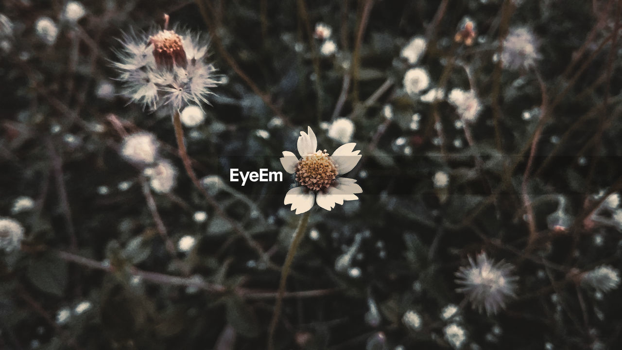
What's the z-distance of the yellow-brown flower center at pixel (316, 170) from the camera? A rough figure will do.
About 10 centimetres
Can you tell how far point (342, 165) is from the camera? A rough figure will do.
About 10 centimetres
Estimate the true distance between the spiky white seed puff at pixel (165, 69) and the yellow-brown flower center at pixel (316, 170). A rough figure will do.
About 4 centimetres
